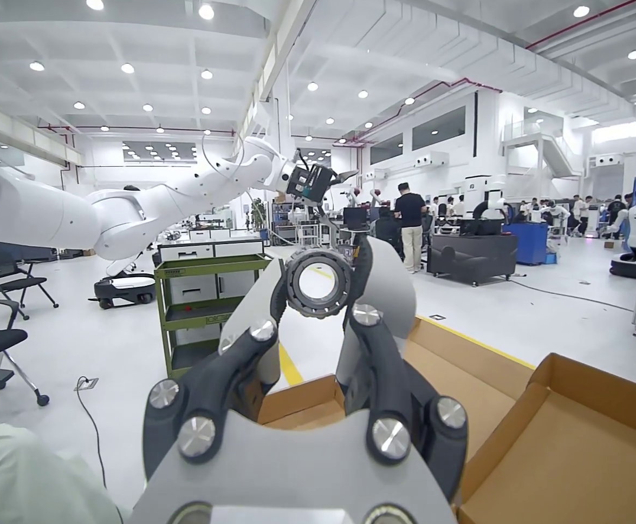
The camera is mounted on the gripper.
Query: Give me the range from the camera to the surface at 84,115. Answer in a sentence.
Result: Measured from the camera, the surface at 84,115 is 5.59 m away.
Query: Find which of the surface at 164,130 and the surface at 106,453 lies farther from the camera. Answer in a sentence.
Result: Of the pair the surface at 164,130 and the surface at 106,453, the one farther out is the surface at 164,130.
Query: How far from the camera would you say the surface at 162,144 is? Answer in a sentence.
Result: Along the camera's viewing axis, the surface at 162,144 is 6.56 m out.
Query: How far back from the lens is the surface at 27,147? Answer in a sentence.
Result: In this image, the depth of the surface at 27,147 is roughly 5.00 m.
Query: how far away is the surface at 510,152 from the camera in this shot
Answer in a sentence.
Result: The surface at 510,152 has a depth from the camera of 5.54 m.
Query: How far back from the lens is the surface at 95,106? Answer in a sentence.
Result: From where the picture was taken, the surface at 95,106 is about 5.26 m away.
